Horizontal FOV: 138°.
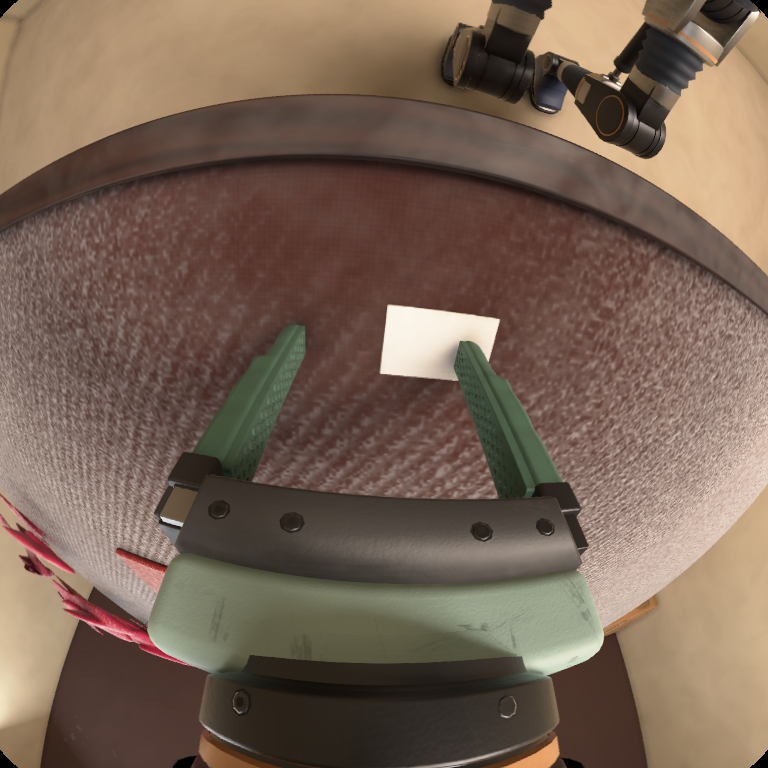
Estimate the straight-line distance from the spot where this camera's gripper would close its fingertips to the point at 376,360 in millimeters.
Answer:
10

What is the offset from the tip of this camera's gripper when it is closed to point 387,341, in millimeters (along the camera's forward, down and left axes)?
(0, -3, -3)

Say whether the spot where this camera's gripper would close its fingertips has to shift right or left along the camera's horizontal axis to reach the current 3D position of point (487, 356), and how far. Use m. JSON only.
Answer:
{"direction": "right", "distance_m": 0.059}

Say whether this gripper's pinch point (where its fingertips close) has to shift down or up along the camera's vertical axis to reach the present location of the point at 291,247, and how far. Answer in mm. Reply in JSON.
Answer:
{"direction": "up", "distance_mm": 46}

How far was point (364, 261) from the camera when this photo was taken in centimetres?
14.6

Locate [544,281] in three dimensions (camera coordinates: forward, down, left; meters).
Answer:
(0.149, -0.054, -0.085)

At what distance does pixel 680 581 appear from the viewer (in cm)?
113.6

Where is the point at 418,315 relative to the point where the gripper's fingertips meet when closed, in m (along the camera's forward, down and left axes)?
(-0.008, -0.015, -0.019)

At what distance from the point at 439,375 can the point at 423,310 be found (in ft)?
0.13

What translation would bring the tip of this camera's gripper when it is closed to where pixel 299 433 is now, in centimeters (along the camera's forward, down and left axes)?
(3.5, 5.2, 5.4)

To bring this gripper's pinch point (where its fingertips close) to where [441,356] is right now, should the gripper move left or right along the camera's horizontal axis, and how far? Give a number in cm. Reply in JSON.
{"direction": "right", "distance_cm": 3.3}

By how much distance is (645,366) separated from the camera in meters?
0.17

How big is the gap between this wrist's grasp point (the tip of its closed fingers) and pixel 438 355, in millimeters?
31

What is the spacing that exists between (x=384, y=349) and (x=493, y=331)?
0.06 metres

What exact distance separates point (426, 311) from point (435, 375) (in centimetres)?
3.8

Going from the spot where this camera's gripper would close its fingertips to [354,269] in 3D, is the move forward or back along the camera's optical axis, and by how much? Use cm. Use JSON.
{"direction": "back", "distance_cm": 1.9}

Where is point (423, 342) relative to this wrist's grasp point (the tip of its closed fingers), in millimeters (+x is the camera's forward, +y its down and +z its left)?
(0, -2, -22)

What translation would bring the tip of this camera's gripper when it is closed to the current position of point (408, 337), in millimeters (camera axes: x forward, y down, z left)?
(-1, -5, -14)

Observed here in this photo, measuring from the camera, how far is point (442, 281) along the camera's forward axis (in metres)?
0.15

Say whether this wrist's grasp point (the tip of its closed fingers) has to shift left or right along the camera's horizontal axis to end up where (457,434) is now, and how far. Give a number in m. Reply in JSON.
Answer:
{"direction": "right", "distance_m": 0.049}
